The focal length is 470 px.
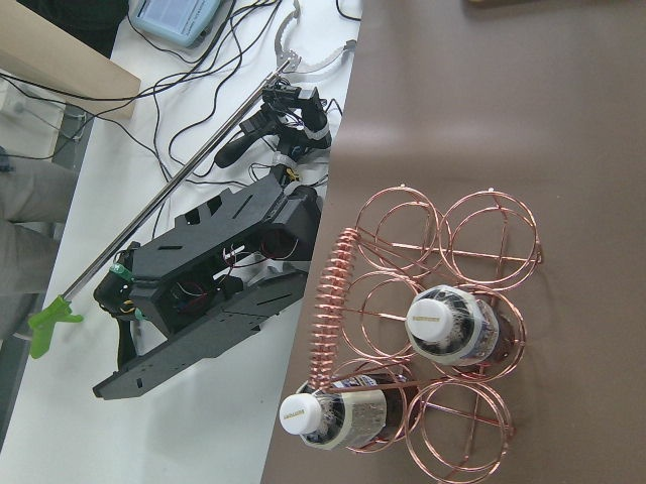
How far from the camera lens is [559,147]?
0.522 meters

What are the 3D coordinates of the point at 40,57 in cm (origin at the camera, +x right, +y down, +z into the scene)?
(-49.2, -32.6, 81.3)

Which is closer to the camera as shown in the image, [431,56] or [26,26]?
[431,56]

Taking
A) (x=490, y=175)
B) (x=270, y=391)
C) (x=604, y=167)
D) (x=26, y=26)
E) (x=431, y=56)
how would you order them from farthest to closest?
(x=26, y=26)
(x=270, y=391)
(x=431, y=56)
(x=490, y=175)
(x=604, y=167)

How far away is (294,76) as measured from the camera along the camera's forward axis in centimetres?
82.9

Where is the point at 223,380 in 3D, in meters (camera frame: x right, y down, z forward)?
(-0.164, 0.223, 0.772)

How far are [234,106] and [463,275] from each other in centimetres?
56.5

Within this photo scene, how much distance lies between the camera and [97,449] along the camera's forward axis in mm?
859

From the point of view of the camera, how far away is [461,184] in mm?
563

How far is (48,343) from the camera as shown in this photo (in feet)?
2.967

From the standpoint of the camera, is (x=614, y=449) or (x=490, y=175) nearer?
(x=614, y=449)

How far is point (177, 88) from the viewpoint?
38.08 inches

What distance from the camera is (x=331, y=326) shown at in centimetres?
25.7

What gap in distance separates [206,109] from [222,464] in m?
0.642

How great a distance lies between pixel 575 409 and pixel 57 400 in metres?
0.923

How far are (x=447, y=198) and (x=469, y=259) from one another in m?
0.080

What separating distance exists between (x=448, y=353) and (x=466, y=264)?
210 millimetres

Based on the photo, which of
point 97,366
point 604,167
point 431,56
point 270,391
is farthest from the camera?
point 97,366

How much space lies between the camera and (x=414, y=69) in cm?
62.2

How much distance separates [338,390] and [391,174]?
0.314 meters

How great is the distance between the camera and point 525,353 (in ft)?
1.628

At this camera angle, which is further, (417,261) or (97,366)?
(97,366)

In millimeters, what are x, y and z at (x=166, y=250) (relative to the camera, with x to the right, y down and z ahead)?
(-224, 8, 669)
